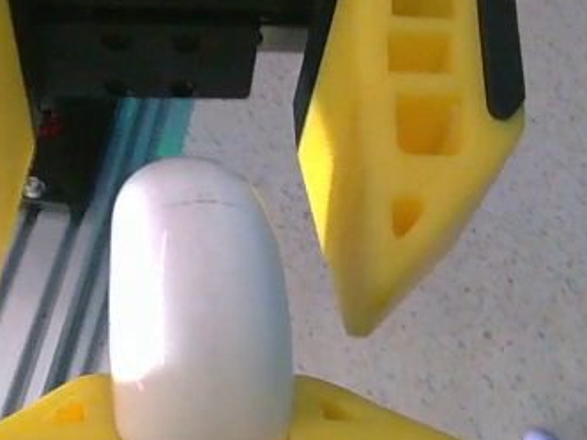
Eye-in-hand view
Operator: Of the spot at pixel 182,311 and the spot at pixel 511,60, which one is farther from the camera?
[A] the spot at pixel 182,311
[B] the spot at pixel 511,60
Robot: B
Operator: Give me the range from the camera to the spot at pixel 213,402.
[A] 7.1 centimeters
[B] 33.4 centimeters
[C] 15.4 centimeters
[D] 72.4 centimeters
Robot: A
Operator: How far does the case at pixel 197,333 lie from the point of view of this shot?
[A] 14.3 centimeters
[B] 7.1 centimeters
[C] 28.6 centimeters
[D] 57.3 centimeters
Robot: B
